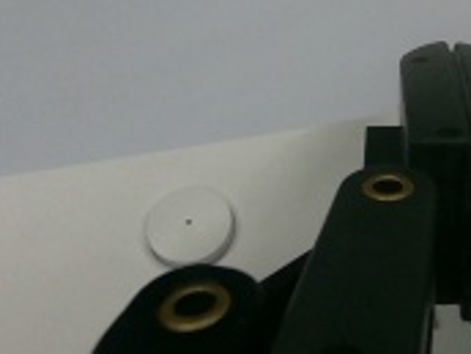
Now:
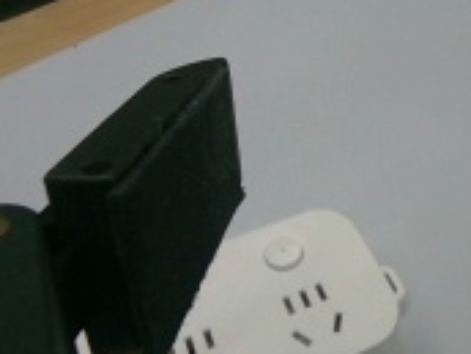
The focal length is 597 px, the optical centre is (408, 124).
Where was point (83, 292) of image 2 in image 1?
on the gripper
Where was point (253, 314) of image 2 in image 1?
out of view
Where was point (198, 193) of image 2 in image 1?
on the gripper
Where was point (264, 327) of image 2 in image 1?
out of view
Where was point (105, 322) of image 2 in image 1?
on the gripper
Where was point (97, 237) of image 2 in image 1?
on the gripper
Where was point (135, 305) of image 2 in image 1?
on the gripper
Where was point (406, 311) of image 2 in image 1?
out of view
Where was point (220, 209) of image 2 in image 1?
on the gripper
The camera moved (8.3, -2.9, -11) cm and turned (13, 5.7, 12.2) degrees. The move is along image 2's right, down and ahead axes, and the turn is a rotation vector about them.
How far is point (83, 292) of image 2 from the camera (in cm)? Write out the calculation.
In image 1: it moves with the camera, so can't triangulate
Estimated depth: about 7.4 cm
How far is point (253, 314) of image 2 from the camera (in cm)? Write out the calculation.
In image 1: out of view, so can't triangulate
Estimated depth: about 21.6 cm
